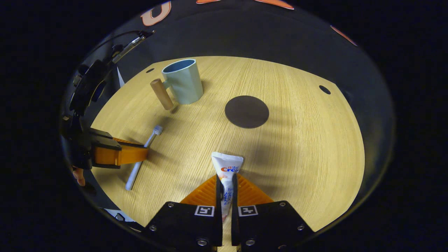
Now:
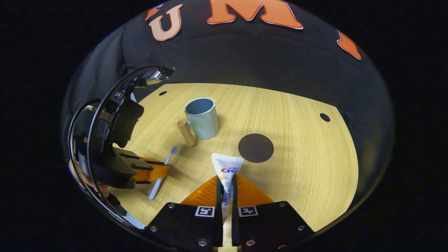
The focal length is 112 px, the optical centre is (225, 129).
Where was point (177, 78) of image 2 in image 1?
[166, 54]
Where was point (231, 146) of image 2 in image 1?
[216, 109]
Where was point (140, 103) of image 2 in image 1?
[127, 82]
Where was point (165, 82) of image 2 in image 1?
[153, 60]
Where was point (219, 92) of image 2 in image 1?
[207, 62]
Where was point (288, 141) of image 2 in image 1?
[286, 105]
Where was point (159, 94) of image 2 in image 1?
[146, 72]
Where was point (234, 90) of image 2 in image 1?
[224, 59]
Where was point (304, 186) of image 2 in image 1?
[310, 161]
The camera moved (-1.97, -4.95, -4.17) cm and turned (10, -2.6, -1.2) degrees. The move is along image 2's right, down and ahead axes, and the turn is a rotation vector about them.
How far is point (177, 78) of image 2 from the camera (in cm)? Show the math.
Same point in image 1: (166, 54)
Lens distortion: too large to triangulate
Depth ≈ 52.7 cm
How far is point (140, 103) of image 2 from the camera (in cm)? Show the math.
Same point in image 1: (127, 82)
Lens distortion: too large to triangulate
Depth ≈ 45.7 cm
